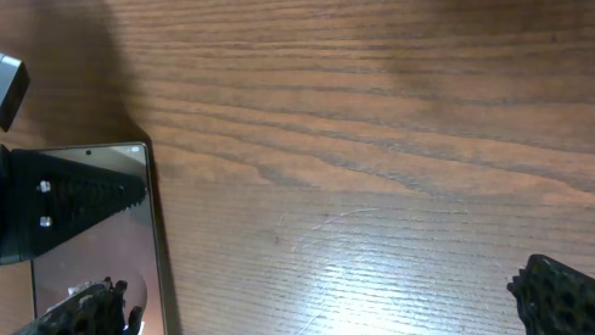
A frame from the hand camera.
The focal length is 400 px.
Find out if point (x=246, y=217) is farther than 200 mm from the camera Yes.
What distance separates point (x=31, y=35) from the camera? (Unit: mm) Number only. 343
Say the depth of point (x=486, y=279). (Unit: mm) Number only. 215
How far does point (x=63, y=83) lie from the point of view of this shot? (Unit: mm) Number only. 329
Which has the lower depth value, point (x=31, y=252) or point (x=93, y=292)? point (x=93, y=292)
